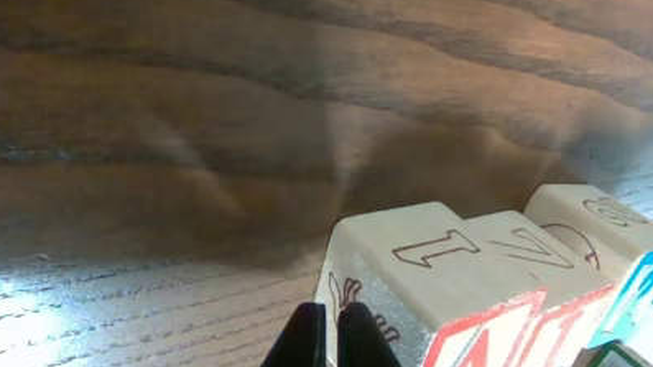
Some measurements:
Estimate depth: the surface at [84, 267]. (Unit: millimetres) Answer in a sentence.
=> From the viewpoint of this photo, the surface at [84, 267] is 81 mm away.
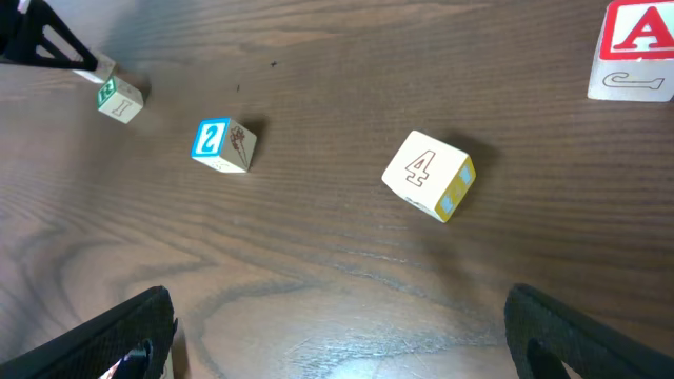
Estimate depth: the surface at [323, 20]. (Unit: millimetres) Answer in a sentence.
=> From the viewpoint of this photo, the surface at [323, 20] is 268 mm away.
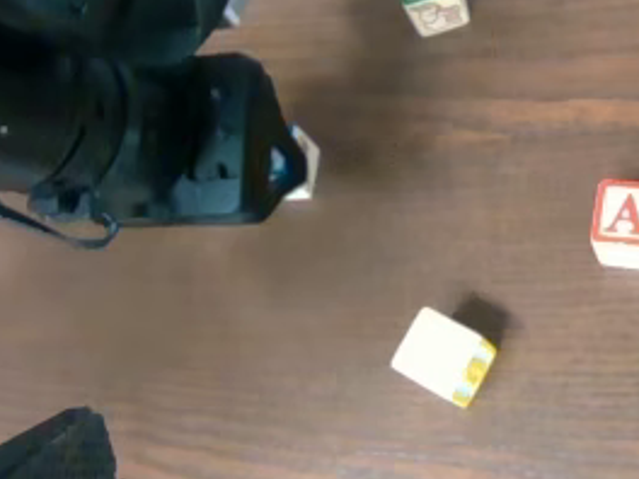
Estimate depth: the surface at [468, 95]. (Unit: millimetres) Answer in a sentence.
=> From the viewpoint of this photo, the surface at [468, 95] is 412 mm away.
